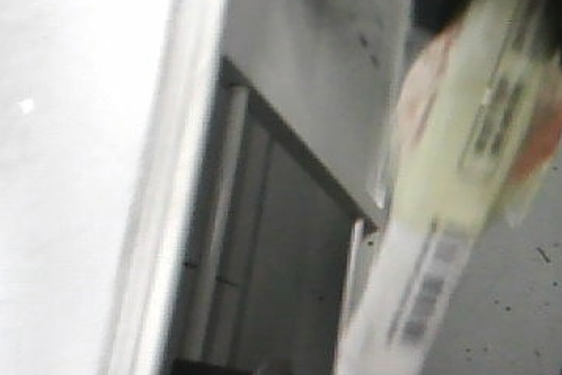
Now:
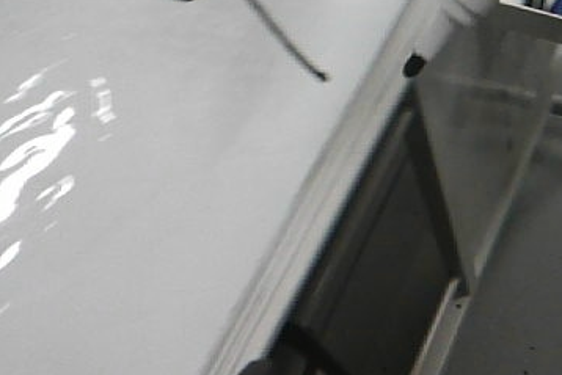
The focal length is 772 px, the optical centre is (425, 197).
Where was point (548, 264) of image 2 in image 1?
hidden
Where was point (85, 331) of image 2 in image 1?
out of view
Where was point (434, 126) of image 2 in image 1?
[275, 93]
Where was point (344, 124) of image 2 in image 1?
[142, 170]
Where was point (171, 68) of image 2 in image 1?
out of view
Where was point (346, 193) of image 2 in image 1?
[168, 251]
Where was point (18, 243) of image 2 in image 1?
out of view
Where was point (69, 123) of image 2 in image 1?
out of view
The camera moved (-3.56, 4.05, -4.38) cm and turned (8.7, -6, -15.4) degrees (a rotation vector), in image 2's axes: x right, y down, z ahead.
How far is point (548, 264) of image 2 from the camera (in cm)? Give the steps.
Same point in image 1: hidden, so can't triangulate
Estimated depth ≈ 116.9 cm
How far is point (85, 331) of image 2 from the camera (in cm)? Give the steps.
Same point in image 1: out of view, so can't triangulate
Estimated depth ≈ 25.4 cm
